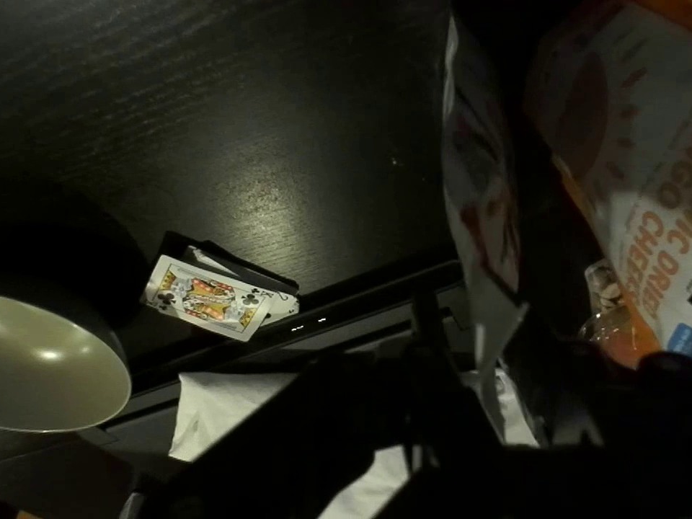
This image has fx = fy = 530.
### Give me the direct distance from the surface at (620, 114) to the surface at (300, 246). (in m) Number only.
0.225

### What's the depth to the surface at (89, 446)? (in m) Number only.
0.578

### Depth to the surface at (300, 246), please. (in m) Number only.
0.376

### The surface at (117, 394) — depth? (in m) Number only.
0.415

### Depth reading at the surface at (171, 110)? (in m) Number only.
0.304

### Looking at this photo, what's the depth of the surface at (654, 94)? (in m) Number only.
0.193

### Could you tell me how far apart the surface at (117, 394) and the surface at (171, 110) really are? (in m) Number only.
0.230

### Estimate how far from the lens the surface at (662, 185) is. (in m) Number only.
0.191

